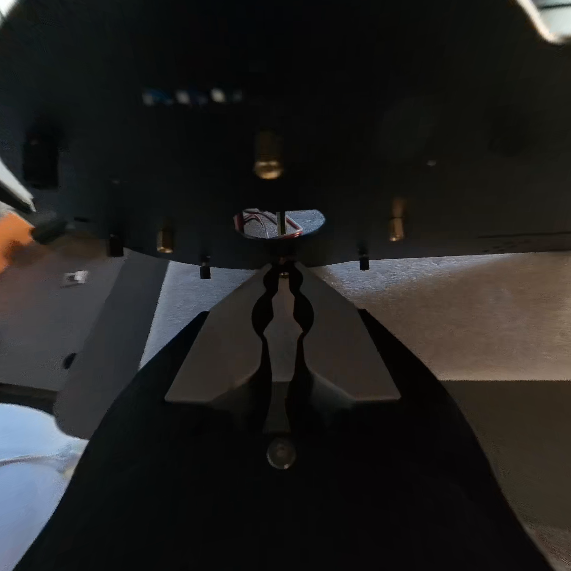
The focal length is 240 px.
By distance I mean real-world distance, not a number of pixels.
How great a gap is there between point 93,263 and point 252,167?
0.821 m

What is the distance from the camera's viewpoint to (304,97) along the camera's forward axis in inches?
1.84

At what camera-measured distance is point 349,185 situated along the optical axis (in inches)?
2.96

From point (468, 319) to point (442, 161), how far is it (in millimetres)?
121

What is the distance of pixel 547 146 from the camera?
6.0cm

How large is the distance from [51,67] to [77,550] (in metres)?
0.079

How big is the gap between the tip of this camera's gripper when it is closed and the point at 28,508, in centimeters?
22.6

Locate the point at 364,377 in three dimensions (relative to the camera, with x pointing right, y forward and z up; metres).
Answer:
(0.023, 0.070, -0.027)

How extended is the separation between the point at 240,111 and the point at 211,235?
0.213ft

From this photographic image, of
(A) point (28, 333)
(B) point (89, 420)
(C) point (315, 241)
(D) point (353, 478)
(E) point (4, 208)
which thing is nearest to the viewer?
(D) point (353, 478)

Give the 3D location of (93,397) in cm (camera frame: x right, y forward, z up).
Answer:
(-12.4, 15.4, -7.2)

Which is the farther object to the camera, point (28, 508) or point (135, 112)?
point (28, 508)

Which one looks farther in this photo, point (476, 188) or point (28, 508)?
point (28, 508)

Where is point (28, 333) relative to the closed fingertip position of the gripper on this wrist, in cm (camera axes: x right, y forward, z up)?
(-63.6, 44.2, -13.3)

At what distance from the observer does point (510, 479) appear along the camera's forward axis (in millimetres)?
113

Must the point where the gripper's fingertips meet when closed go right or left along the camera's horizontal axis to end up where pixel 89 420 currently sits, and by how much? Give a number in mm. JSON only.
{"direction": "left", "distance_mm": 120}

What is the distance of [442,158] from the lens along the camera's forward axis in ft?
0.213

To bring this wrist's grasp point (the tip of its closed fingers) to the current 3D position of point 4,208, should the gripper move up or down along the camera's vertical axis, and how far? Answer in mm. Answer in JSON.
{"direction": "up", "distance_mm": 211}

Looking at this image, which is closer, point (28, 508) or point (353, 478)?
point (353, 478)

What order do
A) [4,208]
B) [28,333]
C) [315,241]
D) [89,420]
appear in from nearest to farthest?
[315,241]
[89,420]
[28,333]
[4,208]

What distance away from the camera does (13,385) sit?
0.541 m

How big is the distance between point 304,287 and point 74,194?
86mm

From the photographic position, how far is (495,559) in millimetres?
38

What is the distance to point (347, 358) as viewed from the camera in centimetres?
7.6

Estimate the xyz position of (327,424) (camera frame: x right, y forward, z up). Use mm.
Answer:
(13, 74, -43)

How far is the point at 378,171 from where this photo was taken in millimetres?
69

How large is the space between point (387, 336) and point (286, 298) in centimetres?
9.2
